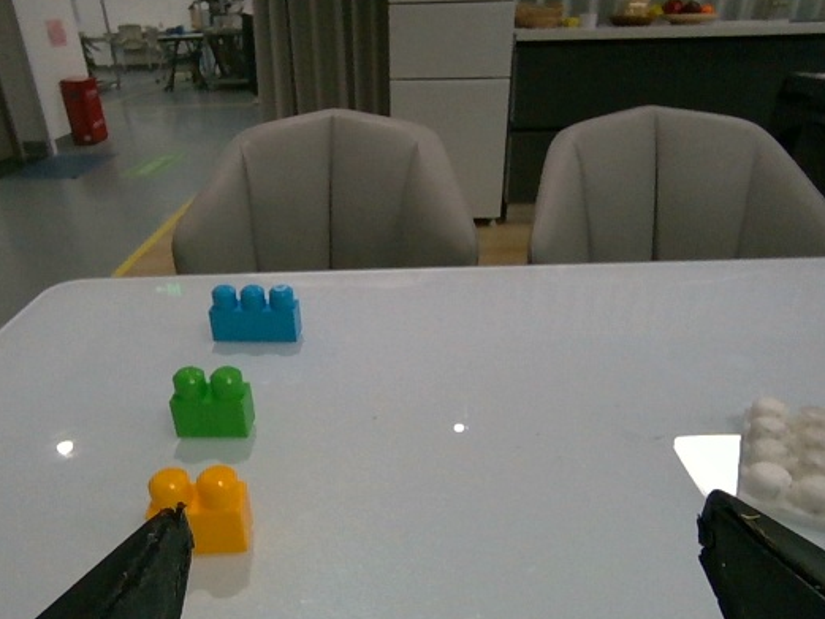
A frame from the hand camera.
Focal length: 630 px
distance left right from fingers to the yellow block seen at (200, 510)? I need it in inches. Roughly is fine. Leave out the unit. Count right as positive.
-5
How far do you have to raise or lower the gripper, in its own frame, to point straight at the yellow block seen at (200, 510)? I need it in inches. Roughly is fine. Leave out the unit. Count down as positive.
9
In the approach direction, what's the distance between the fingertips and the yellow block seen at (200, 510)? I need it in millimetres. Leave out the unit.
233
